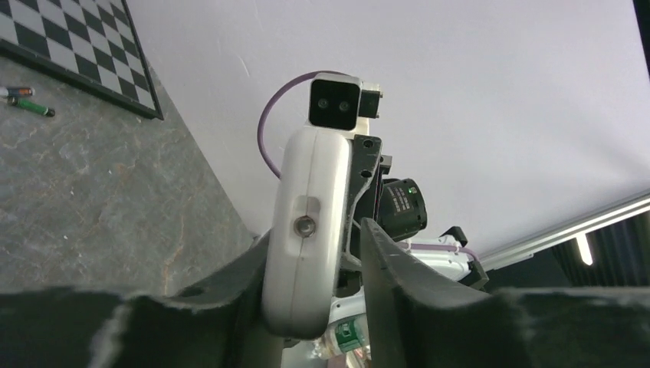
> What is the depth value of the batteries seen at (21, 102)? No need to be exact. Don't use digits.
thirty-six centimetres
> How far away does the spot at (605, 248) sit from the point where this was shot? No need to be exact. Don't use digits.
two hundred seventy-nine centimetres
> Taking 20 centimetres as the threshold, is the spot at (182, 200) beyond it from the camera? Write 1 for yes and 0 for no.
1
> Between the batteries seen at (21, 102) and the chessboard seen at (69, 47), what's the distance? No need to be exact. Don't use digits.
thirteen centimetres
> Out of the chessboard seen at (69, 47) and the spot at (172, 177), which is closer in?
the chessboard seen at (69, 47)
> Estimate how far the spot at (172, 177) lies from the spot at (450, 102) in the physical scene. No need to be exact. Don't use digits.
fifty-eight centimetres
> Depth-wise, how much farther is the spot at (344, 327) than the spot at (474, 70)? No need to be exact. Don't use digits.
fourteen centimetres
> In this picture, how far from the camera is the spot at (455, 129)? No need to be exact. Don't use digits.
seventy-four centimetres
